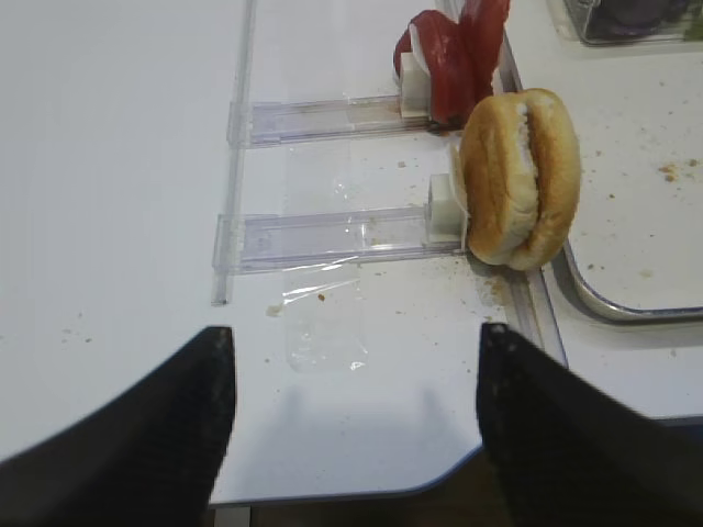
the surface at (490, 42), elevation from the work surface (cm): 6
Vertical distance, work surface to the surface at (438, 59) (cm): 5
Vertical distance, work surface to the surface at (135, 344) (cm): 0
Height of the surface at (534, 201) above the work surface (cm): 7
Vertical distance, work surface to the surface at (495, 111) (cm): 9
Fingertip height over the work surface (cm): 16
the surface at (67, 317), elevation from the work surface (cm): 0
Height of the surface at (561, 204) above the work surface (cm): 8
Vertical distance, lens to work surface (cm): 28
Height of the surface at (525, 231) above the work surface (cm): 6
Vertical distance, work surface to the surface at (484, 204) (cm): 5
